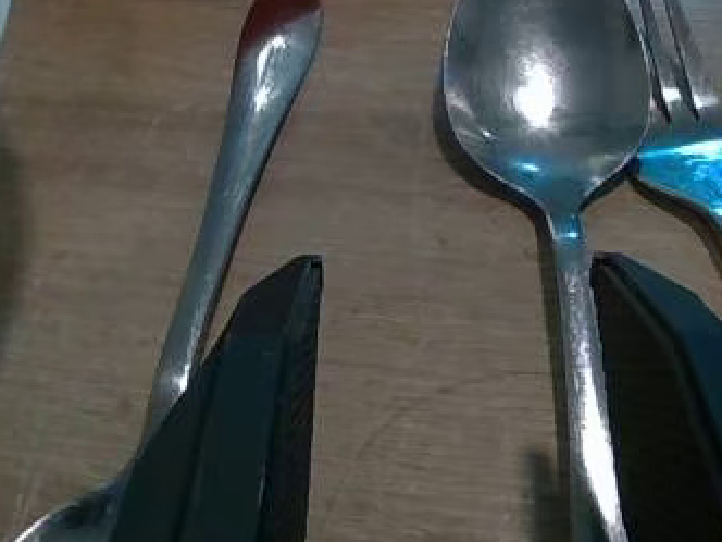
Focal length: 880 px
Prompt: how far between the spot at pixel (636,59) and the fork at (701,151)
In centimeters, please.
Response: 2.4 centimeters

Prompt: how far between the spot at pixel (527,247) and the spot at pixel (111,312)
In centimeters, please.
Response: 7.4 centimeters

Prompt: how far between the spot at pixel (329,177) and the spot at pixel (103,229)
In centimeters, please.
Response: 4.5 centimeters

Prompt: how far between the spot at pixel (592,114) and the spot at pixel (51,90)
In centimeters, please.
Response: 11.8 centimeters

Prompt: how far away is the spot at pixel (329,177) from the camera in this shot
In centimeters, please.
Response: 17.0 centimeters

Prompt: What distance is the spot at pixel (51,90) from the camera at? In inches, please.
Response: 7.7 inches

